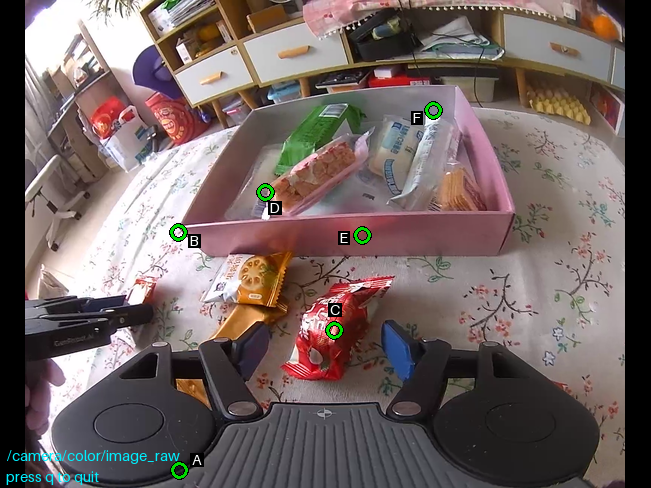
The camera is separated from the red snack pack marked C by 12.3 centimeters.
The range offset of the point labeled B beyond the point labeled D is 3.8 centimeters.
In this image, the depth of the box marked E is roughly 18.5 centimeters.
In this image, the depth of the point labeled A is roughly 3.5 centimeters.
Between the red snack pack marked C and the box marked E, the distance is 8.1 centimeters.
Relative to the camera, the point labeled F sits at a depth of 27.3 centimeters.
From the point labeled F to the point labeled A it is 35.2 centimeters.
